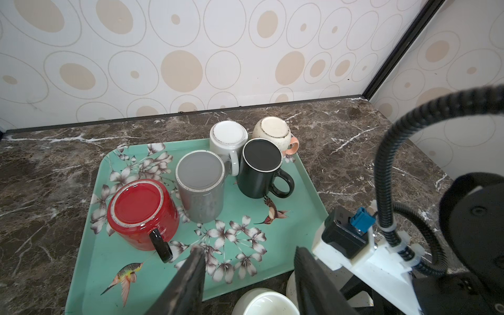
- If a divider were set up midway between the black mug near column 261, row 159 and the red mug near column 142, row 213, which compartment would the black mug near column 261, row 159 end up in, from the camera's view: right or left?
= right
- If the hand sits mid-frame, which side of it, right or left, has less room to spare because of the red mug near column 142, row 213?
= left
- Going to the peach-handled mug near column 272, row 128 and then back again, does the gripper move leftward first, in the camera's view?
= no
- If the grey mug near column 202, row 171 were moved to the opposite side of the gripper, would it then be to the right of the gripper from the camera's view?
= yes
